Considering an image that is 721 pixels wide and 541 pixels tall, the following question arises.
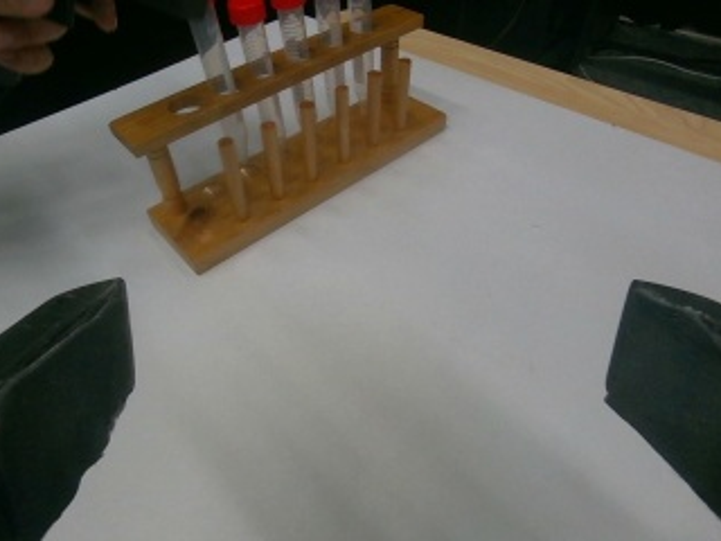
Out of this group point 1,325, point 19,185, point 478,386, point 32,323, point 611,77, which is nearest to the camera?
point 32,323

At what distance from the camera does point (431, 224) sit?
13.36 inches

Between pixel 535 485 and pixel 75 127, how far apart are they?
1.524 feet

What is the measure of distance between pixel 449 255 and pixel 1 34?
287 mm

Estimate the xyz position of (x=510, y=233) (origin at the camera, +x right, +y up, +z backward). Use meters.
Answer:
(0.098, 0.025, -0.333)

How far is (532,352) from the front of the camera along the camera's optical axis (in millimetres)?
270

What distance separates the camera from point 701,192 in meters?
0.36

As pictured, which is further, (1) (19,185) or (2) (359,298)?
(1) (19,185)

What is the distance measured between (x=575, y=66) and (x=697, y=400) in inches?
73.72

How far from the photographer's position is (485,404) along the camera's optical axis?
9.85 inches

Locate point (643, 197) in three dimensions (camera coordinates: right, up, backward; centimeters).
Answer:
(19.4, 5.1, -35.4)

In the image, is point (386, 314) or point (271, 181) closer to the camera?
point (386, 314)

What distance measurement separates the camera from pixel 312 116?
310 millimetres

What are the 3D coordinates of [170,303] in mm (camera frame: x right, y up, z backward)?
(-118, -20, -294)

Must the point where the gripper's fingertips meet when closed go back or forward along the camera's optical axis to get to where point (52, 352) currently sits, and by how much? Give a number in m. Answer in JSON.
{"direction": "back", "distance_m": 0.051}

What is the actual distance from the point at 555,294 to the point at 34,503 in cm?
28.5

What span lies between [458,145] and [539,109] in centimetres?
9.2

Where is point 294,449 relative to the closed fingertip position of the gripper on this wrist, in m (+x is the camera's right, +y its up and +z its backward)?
(-0.031, -0.080, -0.121)

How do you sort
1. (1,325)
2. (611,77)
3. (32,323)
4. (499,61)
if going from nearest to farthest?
(32,323), (1,325), (499,61), (611,77)

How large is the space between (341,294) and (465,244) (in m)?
0.09

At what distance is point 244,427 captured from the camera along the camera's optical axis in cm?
24.1

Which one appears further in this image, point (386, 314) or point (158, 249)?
point (158, 249)

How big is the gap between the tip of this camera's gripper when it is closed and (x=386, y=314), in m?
0.18

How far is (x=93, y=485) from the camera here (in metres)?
0.22

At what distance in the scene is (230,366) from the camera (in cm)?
26.4

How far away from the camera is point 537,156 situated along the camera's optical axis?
0.39m

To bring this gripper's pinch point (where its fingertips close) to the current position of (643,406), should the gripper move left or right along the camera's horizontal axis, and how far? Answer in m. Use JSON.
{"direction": "right", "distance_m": 0.046}
